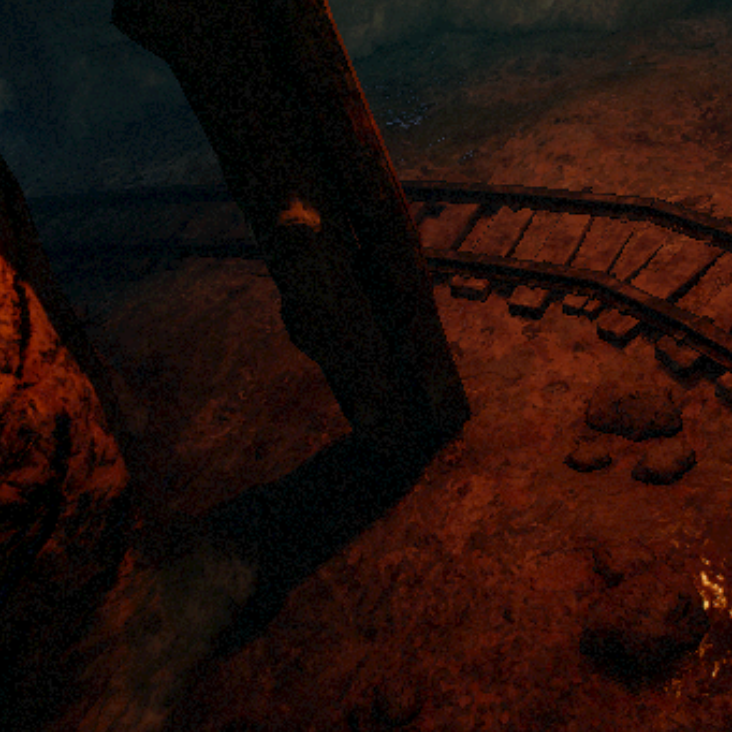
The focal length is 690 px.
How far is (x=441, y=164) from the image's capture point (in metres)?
5.43

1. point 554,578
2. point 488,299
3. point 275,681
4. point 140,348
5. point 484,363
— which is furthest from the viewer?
point 140,348

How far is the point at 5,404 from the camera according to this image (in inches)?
70.6

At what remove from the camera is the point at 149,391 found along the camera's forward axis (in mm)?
4355

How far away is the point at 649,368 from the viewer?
10.9ft

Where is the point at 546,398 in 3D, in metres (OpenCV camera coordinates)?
(0.93, 0.16, 3.37)

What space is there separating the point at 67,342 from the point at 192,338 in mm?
2339

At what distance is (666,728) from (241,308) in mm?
3406

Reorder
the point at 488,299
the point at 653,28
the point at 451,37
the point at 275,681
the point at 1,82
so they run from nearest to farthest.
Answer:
the point at 275,681
the point at 488,299
the point at 653,28
the point at 451,37
the point at 1,82

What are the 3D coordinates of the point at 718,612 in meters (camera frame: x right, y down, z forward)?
(1.27, 0.89, 2.32)

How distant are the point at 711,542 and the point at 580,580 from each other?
542 mm

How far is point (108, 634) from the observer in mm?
2553

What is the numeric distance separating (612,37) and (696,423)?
4.38m

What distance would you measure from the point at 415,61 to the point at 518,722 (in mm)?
6338

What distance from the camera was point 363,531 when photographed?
3277 mm

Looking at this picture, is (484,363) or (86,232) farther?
(86,232)

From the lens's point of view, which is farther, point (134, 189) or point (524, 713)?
point (134, 189)

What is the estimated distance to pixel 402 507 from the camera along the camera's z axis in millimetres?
3263

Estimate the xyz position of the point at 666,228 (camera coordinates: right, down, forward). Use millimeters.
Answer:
(1778, -811, 3789)

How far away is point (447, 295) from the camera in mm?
4194

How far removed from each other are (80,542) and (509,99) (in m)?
5.08

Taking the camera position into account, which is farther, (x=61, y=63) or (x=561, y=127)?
(x=61, y=63)

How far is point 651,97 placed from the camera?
4.76 metres
